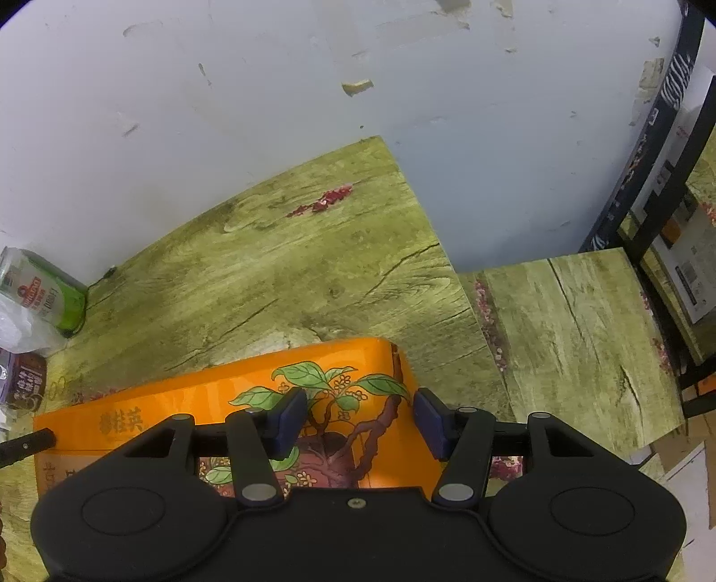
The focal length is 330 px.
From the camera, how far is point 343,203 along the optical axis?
0.991 feet

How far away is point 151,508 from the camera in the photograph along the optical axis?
4.5cm

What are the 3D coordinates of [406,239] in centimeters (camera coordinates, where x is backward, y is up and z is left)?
(-26.8, 6.1, -3.9)

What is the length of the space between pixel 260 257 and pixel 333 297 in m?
0.092

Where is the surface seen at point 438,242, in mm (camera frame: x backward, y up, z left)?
(-259, 57, -63)

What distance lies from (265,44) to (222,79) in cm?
5.1

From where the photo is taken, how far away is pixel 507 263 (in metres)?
0.654

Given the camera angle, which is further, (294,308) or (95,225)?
(95,225)

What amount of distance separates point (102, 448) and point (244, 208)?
277mm

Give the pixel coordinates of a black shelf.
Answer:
[649, 148]

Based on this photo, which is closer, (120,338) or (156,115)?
(156,115)

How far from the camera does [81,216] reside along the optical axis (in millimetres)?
289

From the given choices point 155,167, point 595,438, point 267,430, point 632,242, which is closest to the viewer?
point 267,430

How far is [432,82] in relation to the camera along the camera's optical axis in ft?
0.927

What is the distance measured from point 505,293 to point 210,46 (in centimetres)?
55.5

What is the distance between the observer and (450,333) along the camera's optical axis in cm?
22.7

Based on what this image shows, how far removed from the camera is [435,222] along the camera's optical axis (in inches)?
19.33

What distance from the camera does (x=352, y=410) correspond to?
0.515 feet
